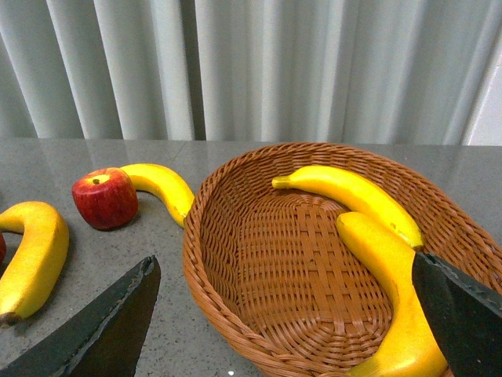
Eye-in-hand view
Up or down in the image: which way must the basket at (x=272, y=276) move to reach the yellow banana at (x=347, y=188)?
up
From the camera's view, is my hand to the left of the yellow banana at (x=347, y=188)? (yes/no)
yes
